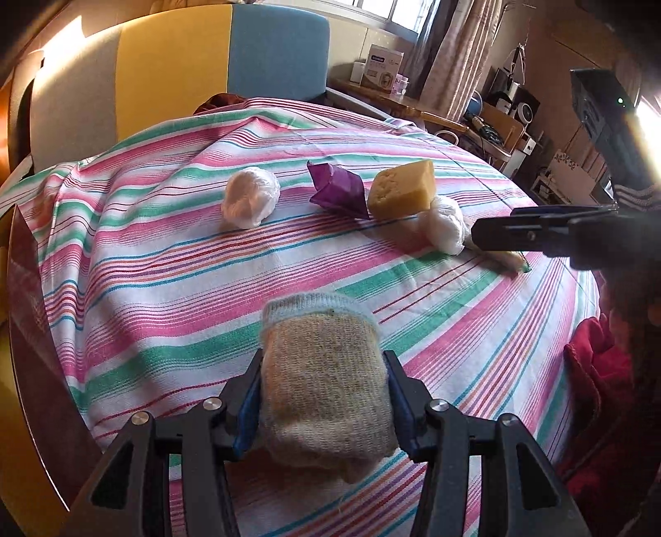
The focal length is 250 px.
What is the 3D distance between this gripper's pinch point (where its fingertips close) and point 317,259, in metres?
0.069

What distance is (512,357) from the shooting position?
15.2cm

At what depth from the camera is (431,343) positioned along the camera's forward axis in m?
0.147

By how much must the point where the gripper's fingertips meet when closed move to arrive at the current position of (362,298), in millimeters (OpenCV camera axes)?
(24, -29, 29)

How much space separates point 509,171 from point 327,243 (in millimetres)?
2294

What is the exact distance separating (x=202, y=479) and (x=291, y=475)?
56 millimetres

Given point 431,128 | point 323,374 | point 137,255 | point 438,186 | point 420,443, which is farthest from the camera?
point 431,128

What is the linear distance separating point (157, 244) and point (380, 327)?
0.518 feet

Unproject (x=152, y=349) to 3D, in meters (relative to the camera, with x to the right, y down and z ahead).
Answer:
(-0.083, 0.029, 0.100)

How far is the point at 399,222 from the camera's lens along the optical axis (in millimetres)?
225

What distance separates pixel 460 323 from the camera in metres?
0.162

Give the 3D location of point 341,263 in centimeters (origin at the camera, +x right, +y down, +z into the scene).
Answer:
(1.2, -1.7, 17.5)

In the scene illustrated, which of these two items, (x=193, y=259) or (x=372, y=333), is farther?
(x=193, y=259)

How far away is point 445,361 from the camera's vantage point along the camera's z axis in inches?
5.52

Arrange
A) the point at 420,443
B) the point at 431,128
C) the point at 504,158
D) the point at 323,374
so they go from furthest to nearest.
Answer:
the point at 504,158 → the point at 431,128 → the point at 323,374 → the point at 420,443

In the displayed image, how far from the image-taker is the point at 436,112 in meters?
0.977

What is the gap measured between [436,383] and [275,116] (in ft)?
1.196

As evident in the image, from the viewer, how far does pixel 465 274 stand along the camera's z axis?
0.661 feet

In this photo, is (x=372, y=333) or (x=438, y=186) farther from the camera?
(x=438, y=186)

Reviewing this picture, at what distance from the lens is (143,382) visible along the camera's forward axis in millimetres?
91

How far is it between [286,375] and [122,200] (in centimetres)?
21.4

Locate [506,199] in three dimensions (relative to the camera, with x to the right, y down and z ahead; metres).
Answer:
(0.360, -0.176, 0.386)

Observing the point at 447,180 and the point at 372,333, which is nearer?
the point at 372,333

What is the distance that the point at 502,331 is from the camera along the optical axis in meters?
0.167

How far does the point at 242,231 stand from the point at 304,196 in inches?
2.87

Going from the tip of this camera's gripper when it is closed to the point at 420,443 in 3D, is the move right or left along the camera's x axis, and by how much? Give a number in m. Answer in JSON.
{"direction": "right", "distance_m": 0.028}

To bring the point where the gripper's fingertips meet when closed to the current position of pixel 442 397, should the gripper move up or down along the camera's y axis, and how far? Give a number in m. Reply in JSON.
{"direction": "down", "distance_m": 0.027}
